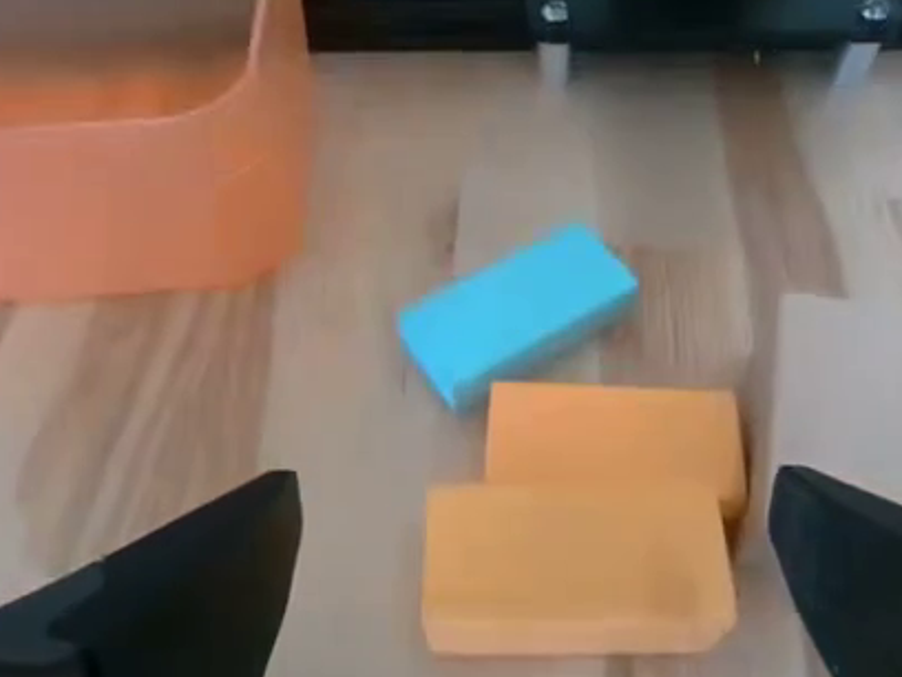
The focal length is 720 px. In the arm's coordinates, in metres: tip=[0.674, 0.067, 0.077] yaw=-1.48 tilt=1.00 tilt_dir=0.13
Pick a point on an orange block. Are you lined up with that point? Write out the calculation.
Orange block: at (578, 569)
Going straight down, the gripper lands at: (533, 599)
Offset right in the image ≈ 0.010 m
Offset up in the image ≈ 0.005 m
Image right, in the arm's axes = (cos(yaw), sin(yaw)) = (cos(-1.48), sin(-1.48)) = (0.091, -0.996)
Image up, in the arm's axes = (-sin(yaw), cos(yaw)) = (0.996, 0.091)
Move = offset right × image right + offset up × image up = 0.010 × (0.091, -0.996) + 0.005 × (0.996, 0.091) = (0.006, -0.010) m
Goal = tip + move = (0.674, 0.067) + (0.006, -0.010) = (0.680, 0.057) m
Length of the move = √(0.006² + (-0.010)²) = 0.012 m
Lined up (within 0.02 m)? 0.012 < 0.02, so yes
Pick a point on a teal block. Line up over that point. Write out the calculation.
Teal block: at (518, 310)
Going straight down, the gripper lands at: (533, 599)
Offset right in the image ≈ 0.000 m
Offset up in the image ≈ 0.081 m
Image right, in the arm's axes = (cos(yaw), sin(yaw)) = (cos(-1.48), sin(-1.48)) = (0.091, -0.996)
Image up, in the arm's axes = (-sin(yaw), cos(yaw)) = (0.996, 0.091)
Move = offset right × image right + offset up × image up = 0.000 × (0.091, -0.996) + 0.081 × (0.996, 0.091) = (0.081, 0.007) m
Goal = tip + move = (0.674, 0.067) + (0.081, 0.007) = (0.755, 0.074) m
Length of the move = √(0.081² + 0.007²) = 0.081 m
Lined up to begin with (within 0.02 m)? 0.081 ≥ 0.02, so no
